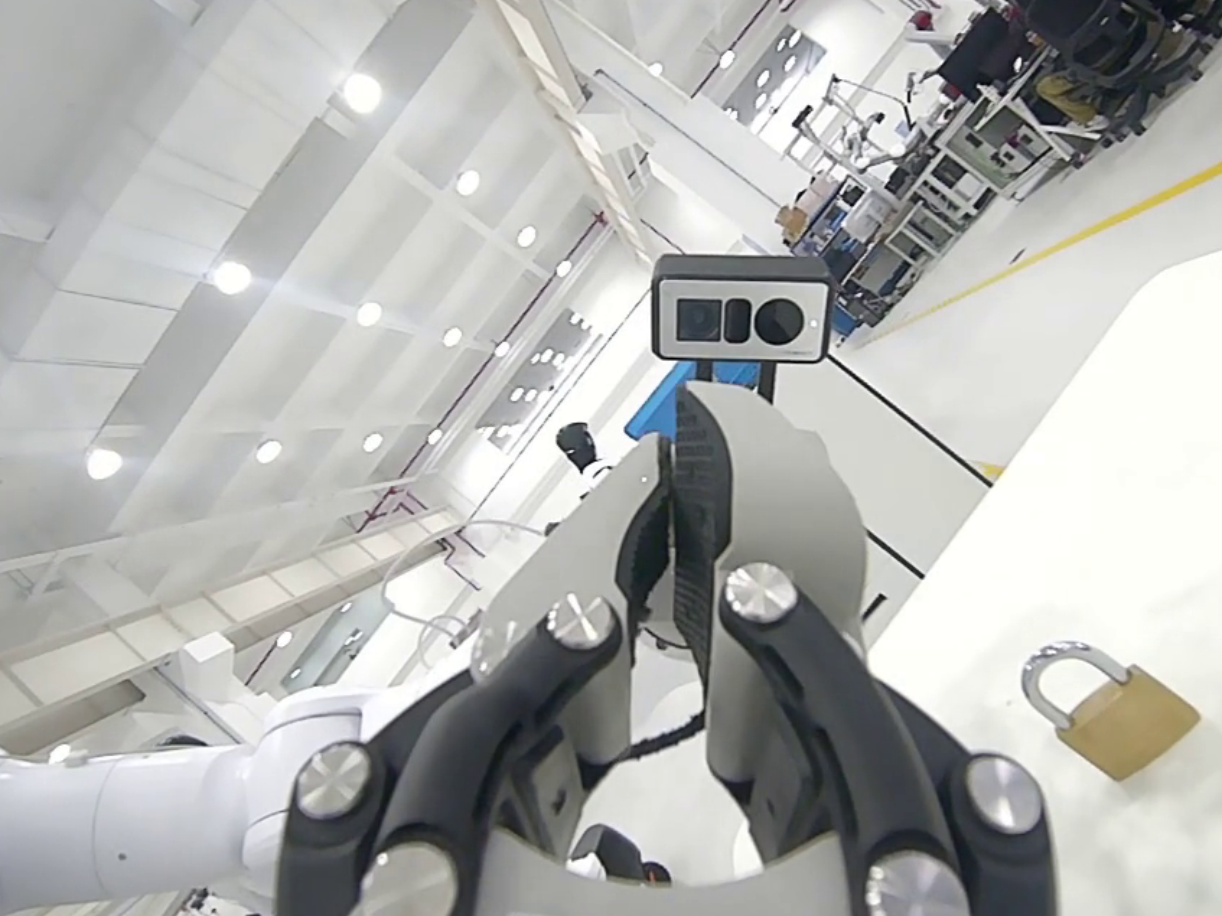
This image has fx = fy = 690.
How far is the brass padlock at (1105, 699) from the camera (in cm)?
28.6
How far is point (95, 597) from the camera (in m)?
4.307
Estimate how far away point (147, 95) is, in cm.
283.7
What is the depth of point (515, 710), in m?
0.075
